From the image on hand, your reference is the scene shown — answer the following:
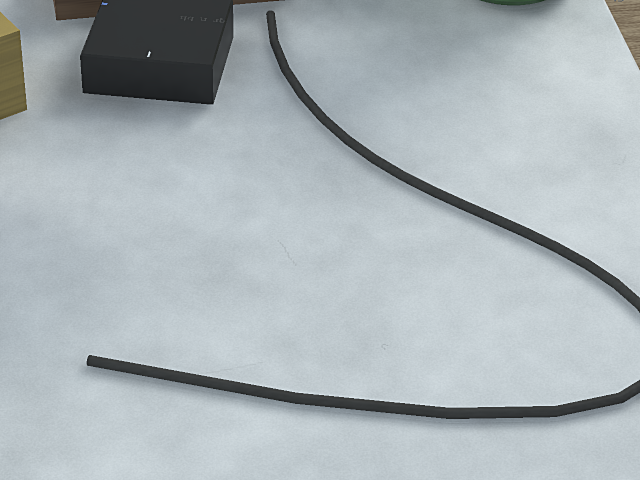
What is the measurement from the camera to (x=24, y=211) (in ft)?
2.762

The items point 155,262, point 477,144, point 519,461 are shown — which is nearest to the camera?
point 519,461

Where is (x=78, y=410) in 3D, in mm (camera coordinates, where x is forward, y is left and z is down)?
(749, 91, 64)

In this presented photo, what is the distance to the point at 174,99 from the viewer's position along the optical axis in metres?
0.904

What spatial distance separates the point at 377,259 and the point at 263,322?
0.061 m

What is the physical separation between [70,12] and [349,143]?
0.167 m

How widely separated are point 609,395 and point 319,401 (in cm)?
11.0

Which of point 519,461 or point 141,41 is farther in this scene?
point 141,41

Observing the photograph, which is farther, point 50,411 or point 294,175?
point 294,175

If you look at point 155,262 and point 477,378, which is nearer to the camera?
point 477,378

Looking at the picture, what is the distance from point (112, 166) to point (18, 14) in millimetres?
132

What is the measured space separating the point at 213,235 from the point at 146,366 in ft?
0.289

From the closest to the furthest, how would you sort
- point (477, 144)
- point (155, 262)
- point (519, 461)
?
point (519, 461)
point (155, 262)
point (477, 144)

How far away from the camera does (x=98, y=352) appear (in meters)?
0.774

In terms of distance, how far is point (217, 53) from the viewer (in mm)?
900

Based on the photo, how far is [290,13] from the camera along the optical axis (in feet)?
3.163

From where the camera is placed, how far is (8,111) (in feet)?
2.929

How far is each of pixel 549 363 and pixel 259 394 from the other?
0.374 ft

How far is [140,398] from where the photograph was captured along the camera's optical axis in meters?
0.755

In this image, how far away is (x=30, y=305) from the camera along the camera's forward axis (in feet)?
2.609

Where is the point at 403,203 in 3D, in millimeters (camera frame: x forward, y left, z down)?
(850, -36, -16)

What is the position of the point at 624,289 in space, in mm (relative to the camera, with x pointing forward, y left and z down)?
(803, -122, 20)

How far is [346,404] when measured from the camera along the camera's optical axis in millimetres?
750
